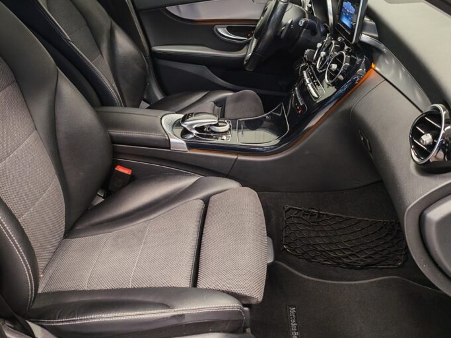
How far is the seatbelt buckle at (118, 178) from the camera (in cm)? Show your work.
Edge pixels: (121, 164), (110, 193)
Actual size ≈ 8.1 cm
Apparent size = √((121 - 110)² + (193 - 164)²) = 31 px
Focal length ≈ 450 px
Distance = focal length · actual size / apparent size = 450 · 8.1 / 31 = 117.6 cm
